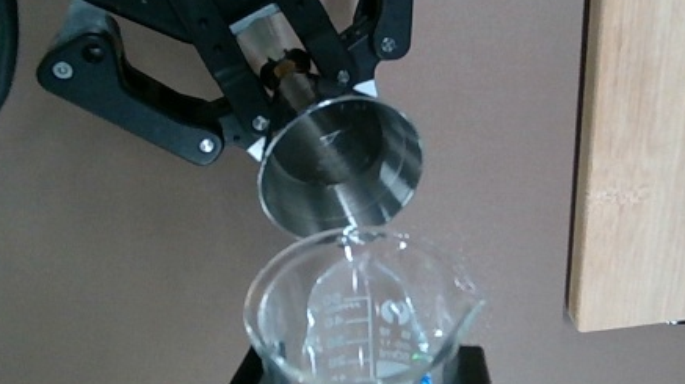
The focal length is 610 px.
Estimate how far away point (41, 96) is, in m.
0.282
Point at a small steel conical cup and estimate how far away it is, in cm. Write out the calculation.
Pixel: (339, 162)
Edge pixels: (258, 176), (421, 151)
Size in the image = √((421 − 258)² + (176 − 151)²) = 165 px
Real size ≈ 4.7 cm
Distance from the camera = focal length × real size ÷ size in the image = 610 × 4.7 ÷ 165 = 17.4 cm
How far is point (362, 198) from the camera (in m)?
0.184
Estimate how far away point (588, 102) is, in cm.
30.9
